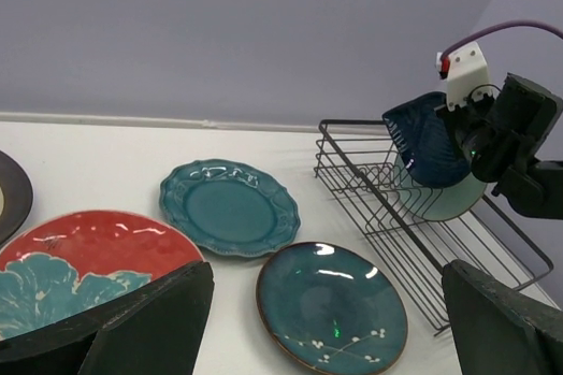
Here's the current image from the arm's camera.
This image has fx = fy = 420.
How far off is the scalloped teal plate at <234, 211> from whoever took this picture?
Approx. 628 mm.
Measure the red floral plate at <88, 257> to the dish rack at <356, 170>, straight line.
Approx. 391 mm.
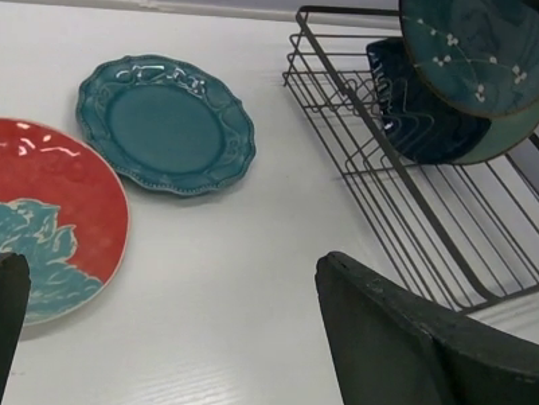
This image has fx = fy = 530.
How far off is the dish rack from whoever took this picture?
Approx. 656 mm.
Measure the dish rack at <468, 234> to the dark teal plate at <483, 49>, straight line.
Approx. 237 mm.
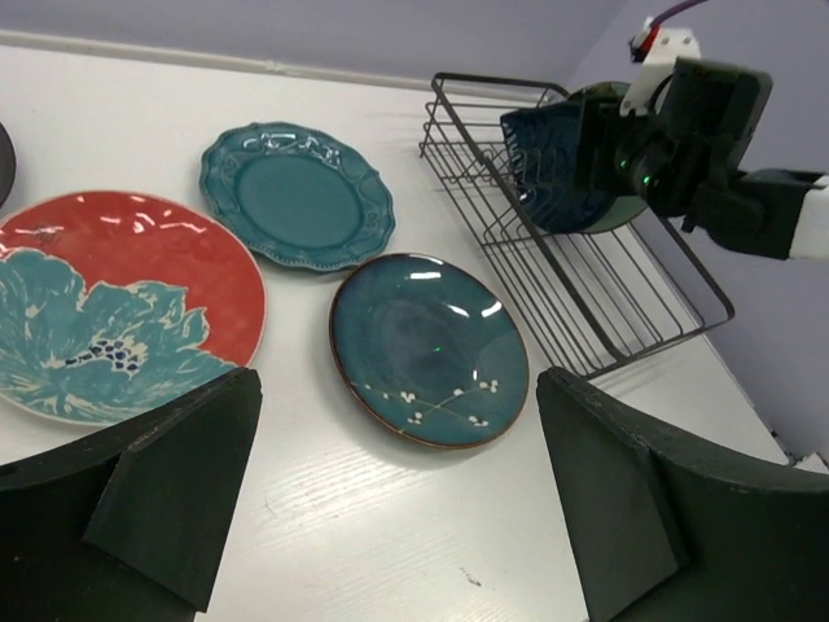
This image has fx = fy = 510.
How far off is the dark teal plate at <428, 346> from whoever took this picture?
Approx. 510 mm.
Measure the dark teal plate at <428, 346> to the dish rack at <609, 298>, straight line.
Approx. 315 mm.
